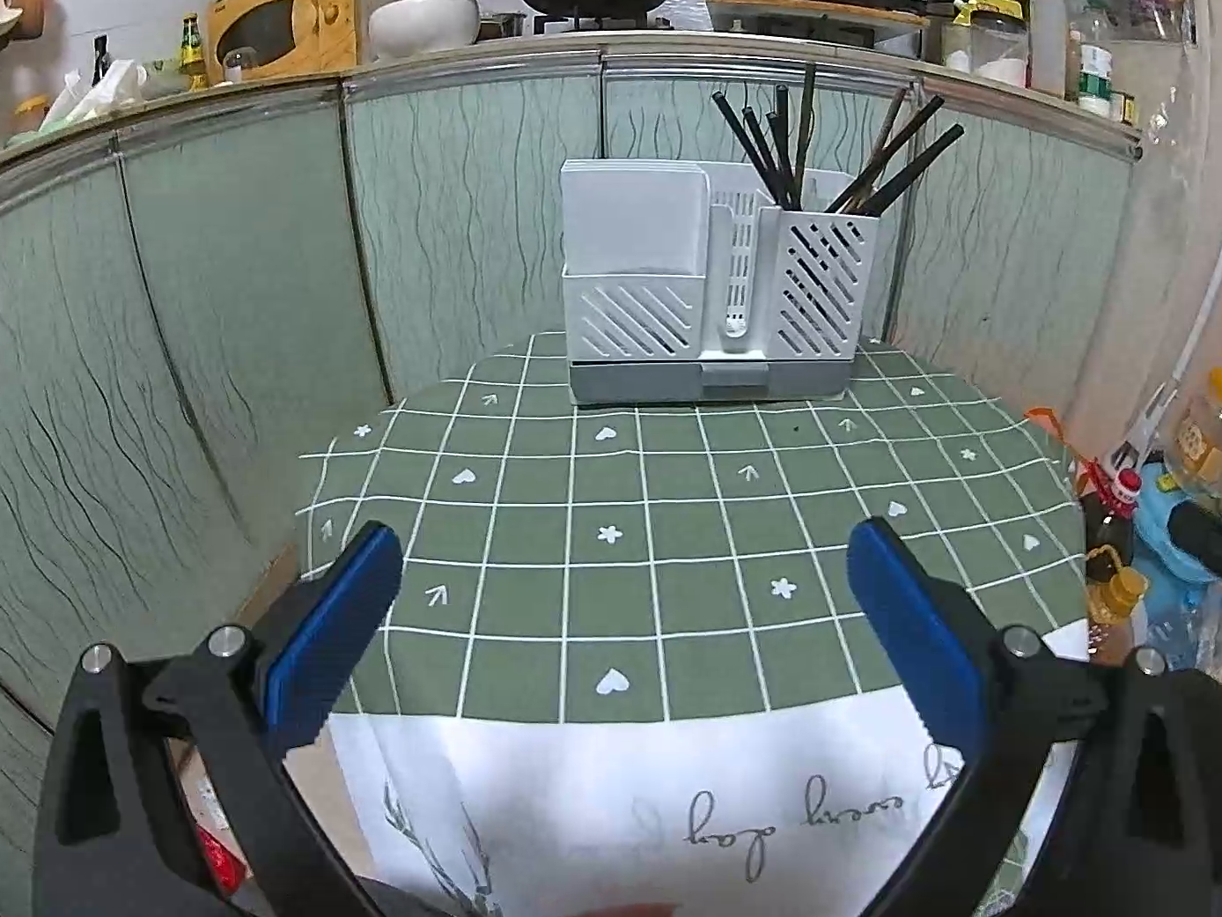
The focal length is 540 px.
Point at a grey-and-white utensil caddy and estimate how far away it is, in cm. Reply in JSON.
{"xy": [696, 292], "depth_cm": 39.0}
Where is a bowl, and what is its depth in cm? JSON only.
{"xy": [432, 22], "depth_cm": 66.4}
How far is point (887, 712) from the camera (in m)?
0.204
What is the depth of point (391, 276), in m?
0.894
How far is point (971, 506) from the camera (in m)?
0.322
